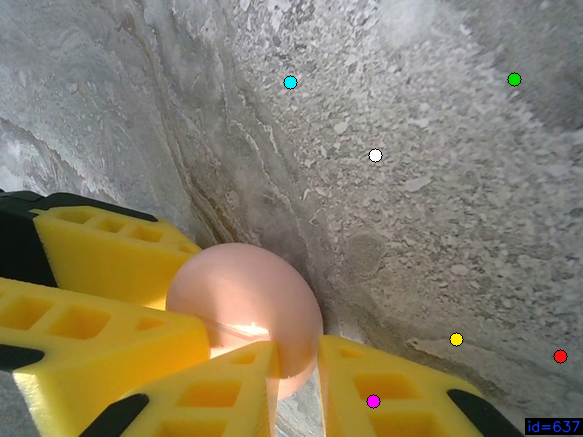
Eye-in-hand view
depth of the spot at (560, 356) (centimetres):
6.7
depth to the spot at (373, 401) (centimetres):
6.0
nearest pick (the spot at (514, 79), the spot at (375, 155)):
spot at (514, 79)
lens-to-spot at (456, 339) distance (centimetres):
8.0
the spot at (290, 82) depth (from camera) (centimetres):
9.3
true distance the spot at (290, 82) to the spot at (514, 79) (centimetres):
5.2
